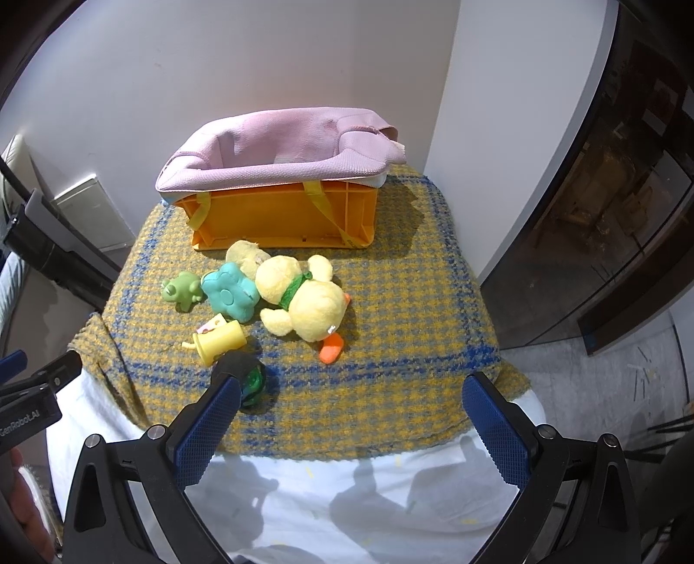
(1) How far off is the orange bin at (x=282, y=217) from whoever took this picture? Give it in metres. Tell me briefly.
Solution: The depth of the orange bin at (x=282, y=217) is 0.34m.
(2) how far away is the yellow-blue checked cloth at (x=412, y=304) from the camera in this shot
Give it in metres. Tell me briefly.
Solution: The depth of the yellow-blue checked cloth at (x=412, y=304) is 0.34m.
(3) How far off is the green frog at (x=182, y=290) from whoever took this picture? Give it in metres. Answer in a sentence.
Solution: As far as I can tell, the green frog at (x=182, y=290) is 0.31m from the camera.
(4) Check whether the point at (x=458, y=307) lies at a greater depth than the dark green ball at (x=250, y=380). Return a boolean.
Solution: True
